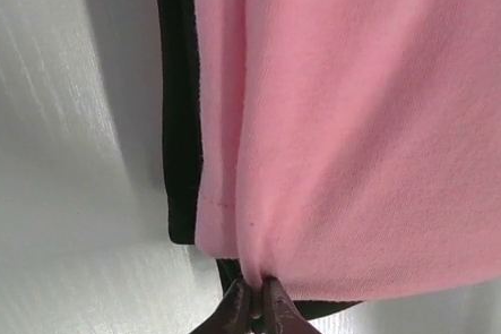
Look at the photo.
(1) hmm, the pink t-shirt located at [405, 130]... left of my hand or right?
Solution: right
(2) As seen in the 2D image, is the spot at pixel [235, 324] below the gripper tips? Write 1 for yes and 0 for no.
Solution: 1
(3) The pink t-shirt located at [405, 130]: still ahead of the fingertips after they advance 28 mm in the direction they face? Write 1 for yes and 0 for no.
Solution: 1
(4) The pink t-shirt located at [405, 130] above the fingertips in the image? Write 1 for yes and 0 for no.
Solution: 1
